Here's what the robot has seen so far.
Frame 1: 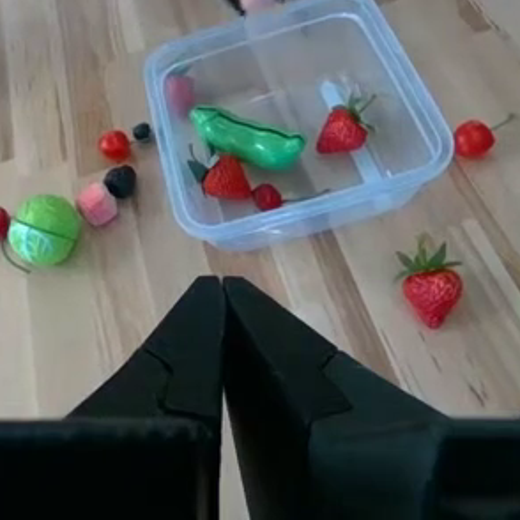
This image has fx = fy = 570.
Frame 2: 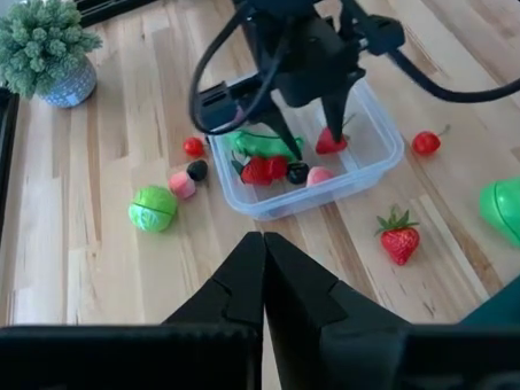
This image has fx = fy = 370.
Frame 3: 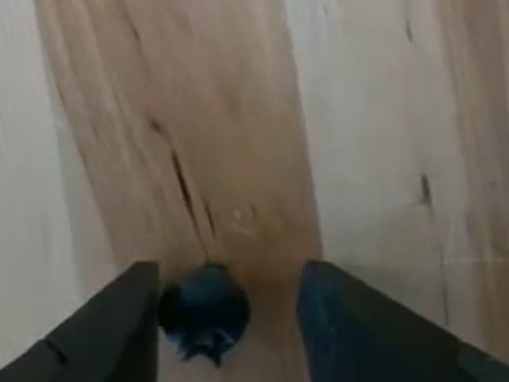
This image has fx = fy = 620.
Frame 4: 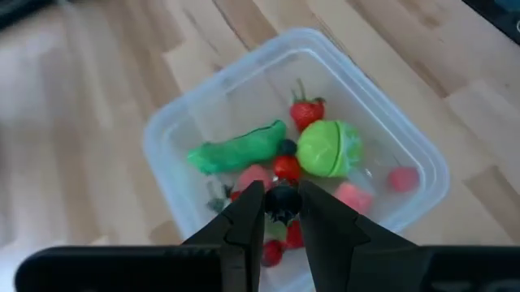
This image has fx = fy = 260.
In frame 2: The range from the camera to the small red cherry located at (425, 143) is 15 inches.
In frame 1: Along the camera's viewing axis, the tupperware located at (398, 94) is 15 inches out.
